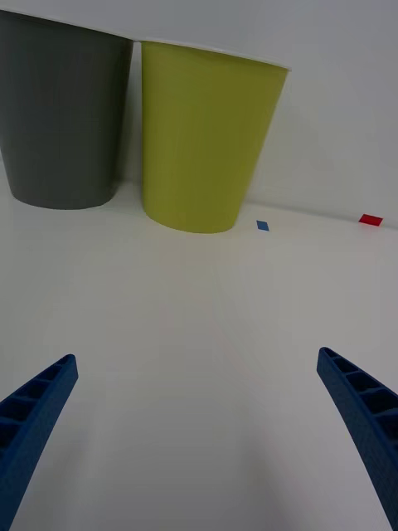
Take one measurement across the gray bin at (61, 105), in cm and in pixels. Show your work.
Physical span ≈ 22.9 cm
Edge pixels: (43, 207), (66, 25)
Span in pixels = √((66 - 43)² + (207 - 25)²) = 183 px
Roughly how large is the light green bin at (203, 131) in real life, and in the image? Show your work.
Physical span ≈ 22.8 cm
Edge pixels: (177, 228), (215, 52)
Span in pixels = √((215 - 177)² + (228 - 52)²) = 180 px
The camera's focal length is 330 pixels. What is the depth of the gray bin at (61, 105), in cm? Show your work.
Depth = focal length · physical span / span in pixels = 330 · 22.9 / 183 = 41.3 cm
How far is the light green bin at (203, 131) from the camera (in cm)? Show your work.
Depth = focal length · physical span / span in pixels = 330 · 22.8 / 180 = 41.8 cm
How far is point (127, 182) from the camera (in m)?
0.625
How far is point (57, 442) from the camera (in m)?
0.201
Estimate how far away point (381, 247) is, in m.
0.577
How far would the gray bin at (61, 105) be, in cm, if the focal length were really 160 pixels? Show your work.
Depth = focal length · physical span / span in pixels = 160 · 22.9 / 183 = 20.0 cm
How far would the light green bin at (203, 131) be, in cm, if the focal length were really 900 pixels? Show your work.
Depth = focal length · physical span / span in pixels = 900 · 22.8 / 180 = 114.0 cm
